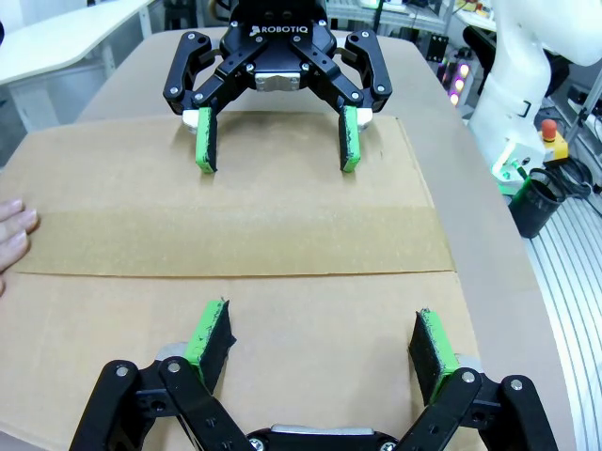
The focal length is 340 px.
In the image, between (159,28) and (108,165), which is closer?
(108,165)

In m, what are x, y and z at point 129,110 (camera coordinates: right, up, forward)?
(-0.258, 0.180, 0.445)

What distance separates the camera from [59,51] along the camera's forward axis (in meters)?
0.646

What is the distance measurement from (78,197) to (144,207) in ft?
0.177

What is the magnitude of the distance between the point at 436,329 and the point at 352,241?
0.074 meters

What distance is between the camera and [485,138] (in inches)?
21.45

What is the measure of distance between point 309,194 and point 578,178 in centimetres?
75.9

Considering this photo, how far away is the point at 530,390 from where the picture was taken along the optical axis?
79 millimetres

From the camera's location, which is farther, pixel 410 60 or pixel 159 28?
pixel 159 28

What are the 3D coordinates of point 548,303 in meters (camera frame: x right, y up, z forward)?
(0.390, -0.114, 0.430)

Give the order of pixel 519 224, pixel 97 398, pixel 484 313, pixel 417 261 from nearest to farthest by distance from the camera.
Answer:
1. pixel 97 398
2. pixel 417 261
3. pixel 484 313
4. pixel 519 224

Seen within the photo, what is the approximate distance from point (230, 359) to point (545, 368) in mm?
285

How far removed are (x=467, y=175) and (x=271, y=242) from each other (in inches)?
12.54

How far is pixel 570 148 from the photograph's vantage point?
686 millimetres

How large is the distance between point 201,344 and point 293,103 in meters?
0.395

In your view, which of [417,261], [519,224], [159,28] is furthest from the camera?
[159,28]

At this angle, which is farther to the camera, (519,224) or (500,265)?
(519,224)

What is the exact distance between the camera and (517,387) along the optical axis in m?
0.081

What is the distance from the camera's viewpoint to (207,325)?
0.394ft

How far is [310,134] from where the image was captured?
23.7cm

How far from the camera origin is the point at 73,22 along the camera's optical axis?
80.6cm

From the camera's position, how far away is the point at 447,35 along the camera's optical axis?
1.281 metres

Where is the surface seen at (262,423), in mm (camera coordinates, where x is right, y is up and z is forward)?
(-15, -77, 120)
